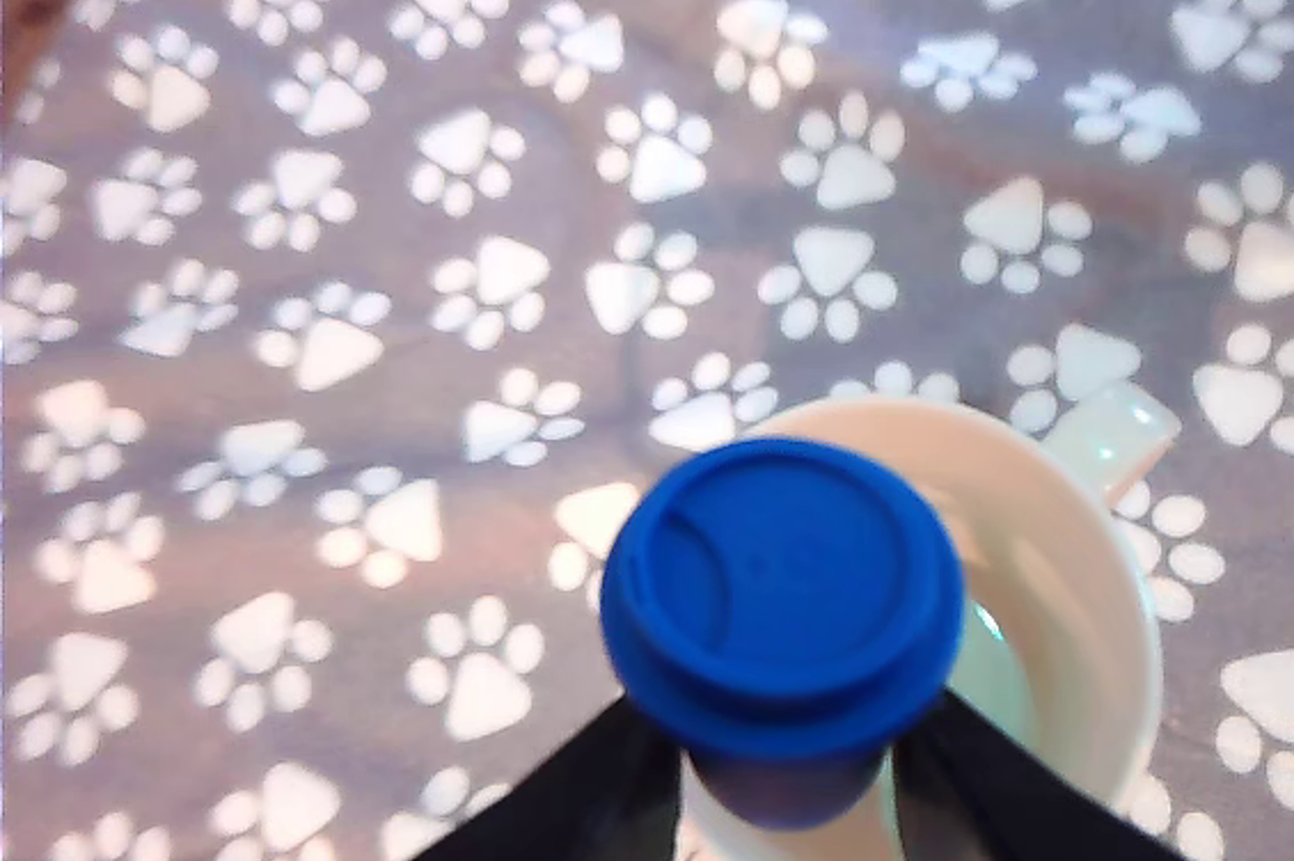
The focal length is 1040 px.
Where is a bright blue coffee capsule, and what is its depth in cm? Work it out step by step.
Position in the image: (782, 591)
Opposite edges: (656, 486), (901, 730)
Apparent span = sqrt((901 - 656)^2 + (730 - 486)^2) = 346 px
Actual span: about 3.1 cm
Depth = focal length * actual span / apparent span = 1040 * 3.1 / 346 = 9.3 cm
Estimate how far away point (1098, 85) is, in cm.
27.1
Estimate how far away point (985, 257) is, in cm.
26.2
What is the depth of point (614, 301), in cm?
27.4
